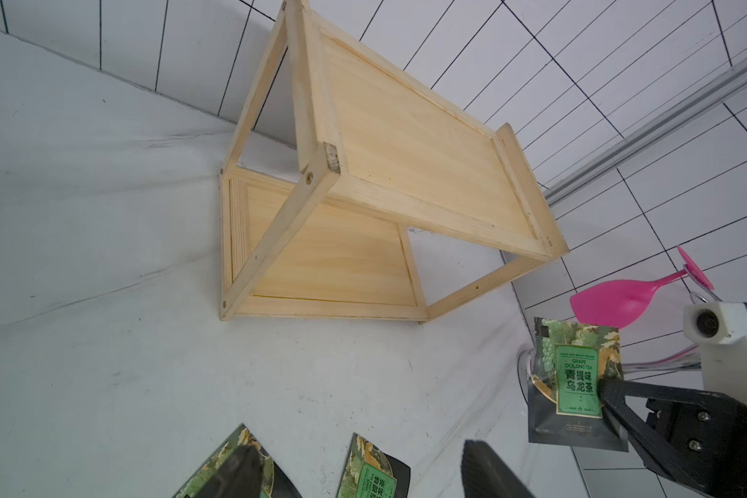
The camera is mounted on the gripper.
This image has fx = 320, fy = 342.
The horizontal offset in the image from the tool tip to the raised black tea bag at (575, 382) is seventeen centimetres right.
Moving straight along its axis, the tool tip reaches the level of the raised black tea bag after twelve centimetres.
